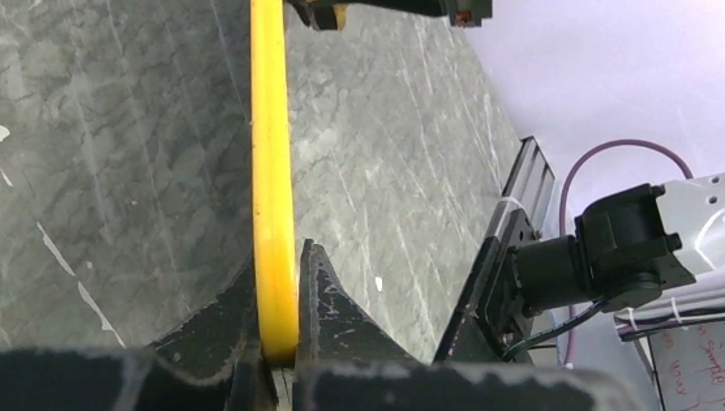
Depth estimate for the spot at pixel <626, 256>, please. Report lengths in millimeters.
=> 463 millimeters.
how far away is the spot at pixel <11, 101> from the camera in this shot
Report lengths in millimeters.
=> Maybe 210 millimeters.
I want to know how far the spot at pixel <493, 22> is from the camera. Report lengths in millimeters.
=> 721 millimeters or so.
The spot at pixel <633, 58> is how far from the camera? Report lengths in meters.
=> Around 0.690 meters.
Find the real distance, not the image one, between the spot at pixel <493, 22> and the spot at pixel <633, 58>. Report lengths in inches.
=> I get 6.7 inches.
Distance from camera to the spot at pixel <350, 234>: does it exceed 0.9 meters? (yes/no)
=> no
